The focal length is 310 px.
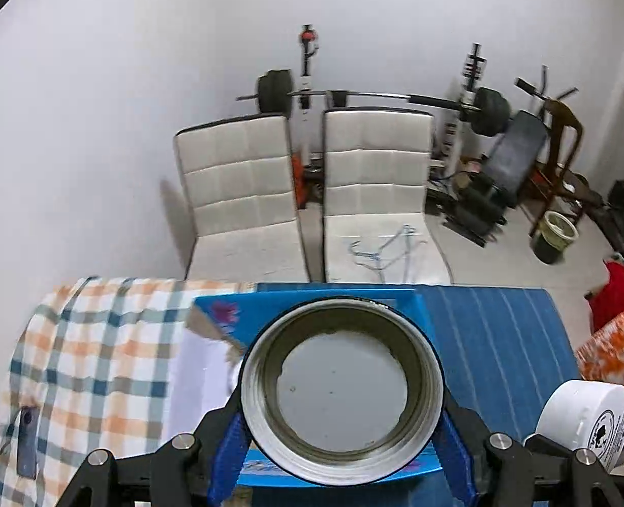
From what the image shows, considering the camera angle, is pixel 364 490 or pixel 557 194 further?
pixel 557 194

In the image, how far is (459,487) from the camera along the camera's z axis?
0.187 feet

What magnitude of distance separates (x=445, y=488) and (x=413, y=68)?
2.15m

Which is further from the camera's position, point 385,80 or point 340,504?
point 385,80

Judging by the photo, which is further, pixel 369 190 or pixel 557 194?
pixel 557 194

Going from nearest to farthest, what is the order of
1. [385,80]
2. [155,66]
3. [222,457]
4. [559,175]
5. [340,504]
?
[222,457], [340,504], [155,66], [559,175], [385,80]

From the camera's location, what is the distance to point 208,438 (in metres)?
0.07

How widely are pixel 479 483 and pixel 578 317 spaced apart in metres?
1.91

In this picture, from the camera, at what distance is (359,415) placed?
0.09 meters

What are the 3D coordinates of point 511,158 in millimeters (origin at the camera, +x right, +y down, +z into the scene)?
(1152, -607, 1514)

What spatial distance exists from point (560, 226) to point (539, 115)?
2.443 feet

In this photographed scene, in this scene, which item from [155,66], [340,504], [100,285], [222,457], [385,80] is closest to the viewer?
[222,457]

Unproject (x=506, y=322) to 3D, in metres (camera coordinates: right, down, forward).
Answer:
(0.366, 0.121, 0.493)

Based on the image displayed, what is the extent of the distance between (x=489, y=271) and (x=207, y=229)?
1.43 m

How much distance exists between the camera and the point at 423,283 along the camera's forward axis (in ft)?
3.08

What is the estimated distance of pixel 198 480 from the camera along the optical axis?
5.7 cm

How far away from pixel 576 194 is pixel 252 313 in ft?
6.71

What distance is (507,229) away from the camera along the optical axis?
1.77 meters

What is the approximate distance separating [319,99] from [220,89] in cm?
61.9

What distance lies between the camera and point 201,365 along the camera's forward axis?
41.0 cm

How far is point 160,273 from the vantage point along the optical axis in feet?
3.77

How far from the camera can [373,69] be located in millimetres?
1743

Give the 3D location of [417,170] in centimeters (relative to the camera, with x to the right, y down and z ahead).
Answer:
(38.2, -31.4, 108.1)
